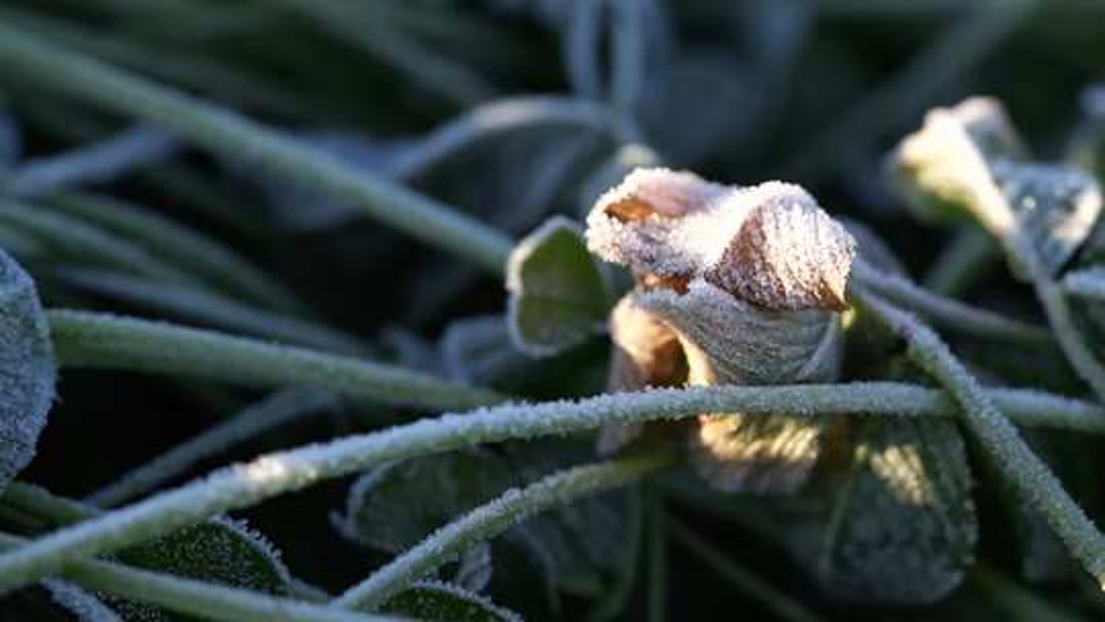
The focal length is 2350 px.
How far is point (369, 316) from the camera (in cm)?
21.7
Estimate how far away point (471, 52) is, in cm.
22.9
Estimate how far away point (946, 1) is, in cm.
23.0
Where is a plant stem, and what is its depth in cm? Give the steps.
Position in the image: (244, 363)
Opposite edges: (52, 330), (502, 400)
Span in the image = sqrt((502 - 52)**2 + (400 - 330)**2) = 455 px
Actual span ~ 3.2 cm
Distance from the camera = focal length * actual span / span in the image = 2350 * 3.2 / 455 = 16.5 cm
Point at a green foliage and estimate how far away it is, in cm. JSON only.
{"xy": [555, 291], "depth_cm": 17.3}
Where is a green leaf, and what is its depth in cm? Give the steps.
Position in the image: (477, 483)
Opposite edges: (350, 490), (623, 530)
Span in the image = sqrt((623 - 350)**2 + (530 - 490)**2) = 276 px
Actual span ~ 2.0 cm
Distance from the camera = focal length * actual span / span in the image = 2350 * 2.0 / 276 = 17.0 cm
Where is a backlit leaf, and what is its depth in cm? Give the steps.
Position in the image: (901, 516)
Opposite edges: (876, 598), (932, 422)
Span in the image = sqrt((932 - 876)**2 + (598 - 422)**2) = 185 px
Actual span ~ 1.3 cm
Distance from the camera = focal length * actual span / span in the image = 2350 * 1.3 / 185 = 16.5 cm
